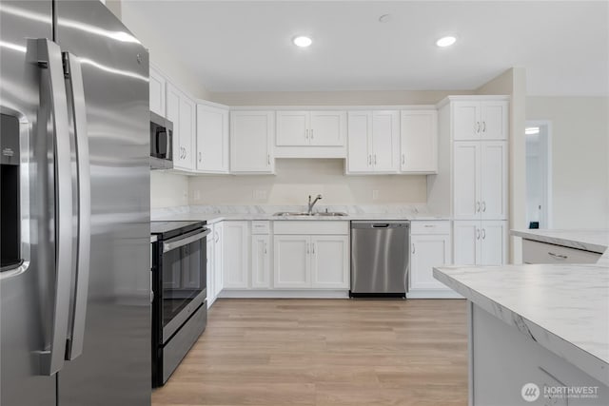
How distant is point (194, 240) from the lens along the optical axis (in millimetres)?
2459

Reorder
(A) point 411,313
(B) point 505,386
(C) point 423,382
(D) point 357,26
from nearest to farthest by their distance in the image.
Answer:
(B) point 505,386
(C) point 423,382
(D) point 357,26
(A) point 411,313

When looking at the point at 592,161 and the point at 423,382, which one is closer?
the point at 423,382

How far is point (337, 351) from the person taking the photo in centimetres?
250

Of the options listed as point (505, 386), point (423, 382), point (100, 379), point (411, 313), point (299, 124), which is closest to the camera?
point (505, 386)

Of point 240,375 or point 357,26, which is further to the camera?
point 357,26

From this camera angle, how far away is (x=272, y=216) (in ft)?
12.7

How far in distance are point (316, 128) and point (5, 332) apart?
373cm

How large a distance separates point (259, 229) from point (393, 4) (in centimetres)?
248

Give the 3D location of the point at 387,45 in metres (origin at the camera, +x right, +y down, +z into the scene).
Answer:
(0.77, -1.45, 3.18)

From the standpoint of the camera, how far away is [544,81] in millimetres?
4234

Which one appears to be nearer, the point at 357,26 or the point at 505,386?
the point at 505,386

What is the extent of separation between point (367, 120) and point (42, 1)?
3.65m

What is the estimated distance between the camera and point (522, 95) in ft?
12.1

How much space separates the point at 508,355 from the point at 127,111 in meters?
1.34

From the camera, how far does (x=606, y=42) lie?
3.20 meters

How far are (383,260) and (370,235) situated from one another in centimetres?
30

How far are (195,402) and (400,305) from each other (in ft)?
7.65

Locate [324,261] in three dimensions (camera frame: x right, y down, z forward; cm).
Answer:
(22, 64, 382)

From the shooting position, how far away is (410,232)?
3814 millimetres

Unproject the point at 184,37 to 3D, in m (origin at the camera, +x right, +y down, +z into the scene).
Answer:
(-1.05, -1.45, 3.02)

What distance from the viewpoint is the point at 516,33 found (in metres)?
2.97

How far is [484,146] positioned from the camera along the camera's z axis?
3.79m
